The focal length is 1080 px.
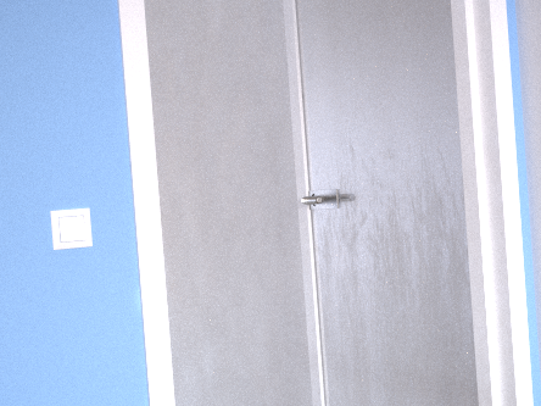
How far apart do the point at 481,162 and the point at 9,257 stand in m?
1.24

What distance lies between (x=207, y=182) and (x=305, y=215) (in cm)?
128

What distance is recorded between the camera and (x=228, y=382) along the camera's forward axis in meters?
4.74

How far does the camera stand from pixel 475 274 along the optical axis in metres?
2.83

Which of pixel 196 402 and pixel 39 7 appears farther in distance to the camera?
pixel 196 402

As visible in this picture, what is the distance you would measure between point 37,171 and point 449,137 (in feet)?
3.81

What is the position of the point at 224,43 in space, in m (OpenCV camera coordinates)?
(-0.18, -0.66, 4.51)

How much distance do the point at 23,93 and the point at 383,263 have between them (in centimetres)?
134

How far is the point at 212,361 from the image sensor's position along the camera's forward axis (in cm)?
489

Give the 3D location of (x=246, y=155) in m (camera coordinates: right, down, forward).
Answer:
(-0.09, -0.19, 4.40)

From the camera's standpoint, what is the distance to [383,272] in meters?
3.23

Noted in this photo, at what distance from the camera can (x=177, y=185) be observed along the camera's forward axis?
512 centimetres

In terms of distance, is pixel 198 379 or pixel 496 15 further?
pixel 198 379

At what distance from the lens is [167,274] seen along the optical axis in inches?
210

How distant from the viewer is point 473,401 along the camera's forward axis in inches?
114

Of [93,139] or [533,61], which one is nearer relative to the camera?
[93,139]

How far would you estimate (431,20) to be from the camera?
2.94m

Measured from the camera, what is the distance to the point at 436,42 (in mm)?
2928

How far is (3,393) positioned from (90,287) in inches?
10.6

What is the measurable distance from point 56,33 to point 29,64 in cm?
9

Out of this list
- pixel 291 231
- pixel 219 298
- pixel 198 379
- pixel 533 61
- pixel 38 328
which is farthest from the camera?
pixel 198 379

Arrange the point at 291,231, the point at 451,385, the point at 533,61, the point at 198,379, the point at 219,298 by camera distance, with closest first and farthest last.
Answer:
the point at 533,61, the point at 451,385, the point at 291,231, the point at 219,298, the point at 198,379

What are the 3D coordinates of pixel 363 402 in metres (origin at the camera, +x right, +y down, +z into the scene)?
(0.29, 0.63, 3.37)
